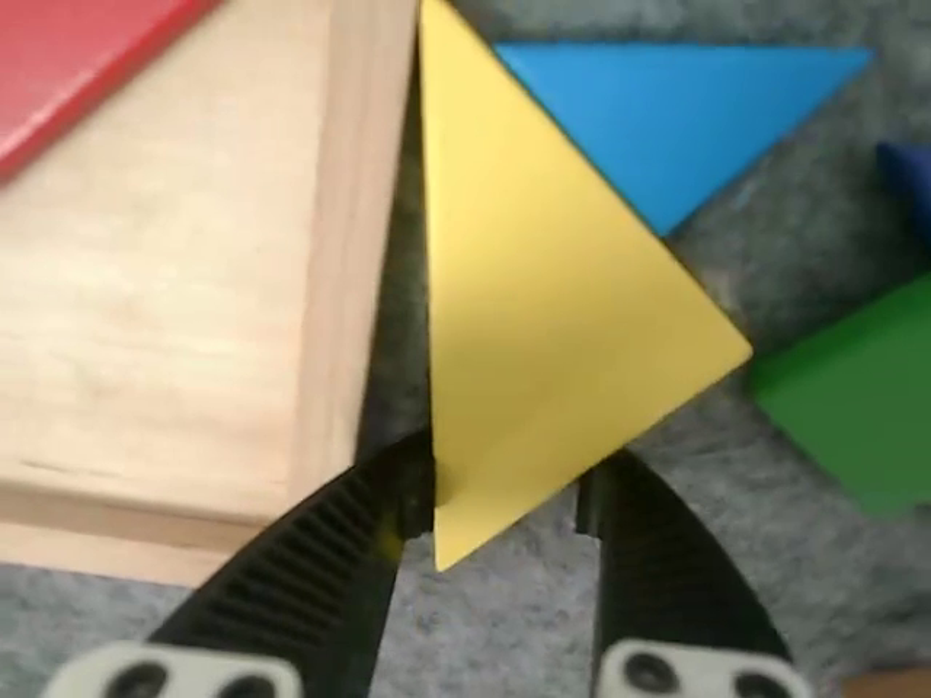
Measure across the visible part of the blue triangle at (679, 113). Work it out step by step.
Actual size ~ 2.4 cm
Opposite edges: (676, 225), (681, 44)
Size in the image = sqrt((681 - 676)**2 + (225 - 44)**2) = 181 px
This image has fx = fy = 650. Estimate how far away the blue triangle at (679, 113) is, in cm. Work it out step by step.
Depth = focal length * actual size / size in the image = 650 * 2.4 / 181 = 8.6 cm
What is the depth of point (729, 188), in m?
0.10
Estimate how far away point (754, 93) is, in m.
0.09
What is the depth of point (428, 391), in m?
0.12
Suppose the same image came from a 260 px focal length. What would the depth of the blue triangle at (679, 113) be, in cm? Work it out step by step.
Depth = focal length * actual size / size in the image = 260 * 2.4 / 181 = 3.4 cm
